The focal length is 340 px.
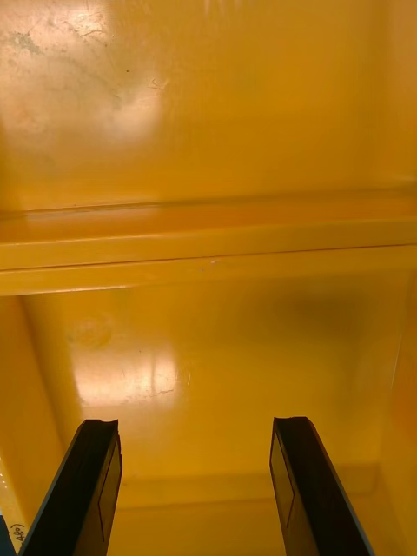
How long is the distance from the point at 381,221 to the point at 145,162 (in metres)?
0.148

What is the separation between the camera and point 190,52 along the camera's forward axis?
206mm

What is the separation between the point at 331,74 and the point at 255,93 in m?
0.048

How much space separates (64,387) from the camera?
0.958 feet

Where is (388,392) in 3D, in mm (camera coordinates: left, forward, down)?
(-166, 298, 108)

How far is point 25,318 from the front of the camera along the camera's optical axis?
0.879 feet

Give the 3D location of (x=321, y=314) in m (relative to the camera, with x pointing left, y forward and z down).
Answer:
(-0.096, 0.269, 0.036)

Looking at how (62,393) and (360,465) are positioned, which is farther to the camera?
(360,465)

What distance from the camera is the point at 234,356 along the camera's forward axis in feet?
0.926

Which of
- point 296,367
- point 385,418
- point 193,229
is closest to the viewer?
point 193,229

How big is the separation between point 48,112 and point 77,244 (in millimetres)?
100

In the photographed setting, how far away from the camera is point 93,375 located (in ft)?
0.943

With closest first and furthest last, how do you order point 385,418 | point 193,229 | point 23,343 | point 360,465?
point 193,229 < point 23,343 < point 385,418 < point 360,465

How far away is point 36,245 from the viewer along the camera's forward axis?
0.591ft

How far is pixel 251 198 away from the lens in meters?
0.236

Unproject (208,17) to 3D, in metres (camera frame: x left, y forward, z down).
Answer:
(-0.005, 0.199, -0.149)

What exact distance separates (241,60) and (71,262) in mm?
158

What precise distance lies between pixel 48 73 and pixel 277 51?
5.58 inches

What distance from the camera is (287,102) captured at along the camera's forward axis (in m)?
0.216

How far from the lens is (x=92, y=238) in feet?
0.590

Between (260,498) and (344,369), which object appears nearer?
(344,369)

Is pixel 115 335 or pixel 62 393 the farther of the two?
pixel 62 393

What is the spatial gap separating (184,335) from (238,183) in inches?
4.92
